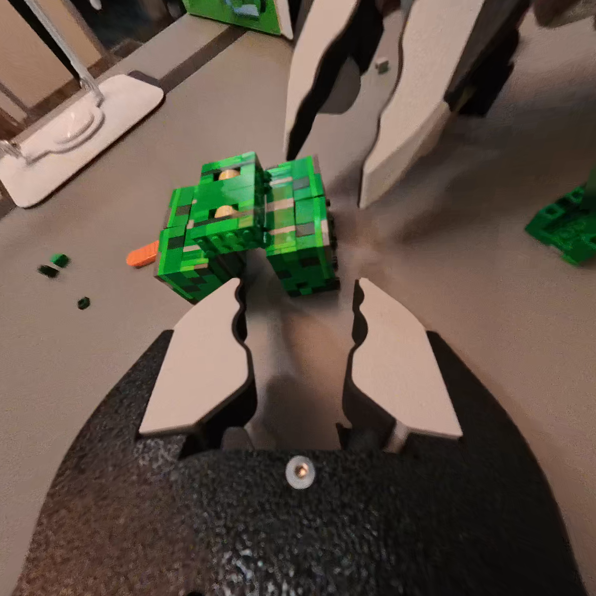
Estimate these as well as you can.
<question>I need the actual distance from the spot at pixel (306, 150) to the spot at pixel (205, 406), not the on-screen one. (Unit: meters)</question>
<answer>approx 0.228 meters</answer>
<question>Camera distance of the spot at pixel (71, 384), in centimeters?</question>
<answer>17.9 centimeters.</answer>
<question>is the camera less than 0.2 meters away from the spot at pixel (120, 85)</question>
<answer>no</answer>
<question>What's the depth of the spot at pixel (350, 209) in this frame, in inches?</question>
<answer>It's roughly 7.3 inches from the lens.</answer>
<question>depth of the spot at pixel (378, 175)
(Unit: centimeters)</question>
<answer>13.0 centimeters from the camera.</answer>
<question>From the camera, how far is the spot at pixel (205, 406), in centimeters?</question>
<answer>It's about 6.5 centimeters away.</answer>
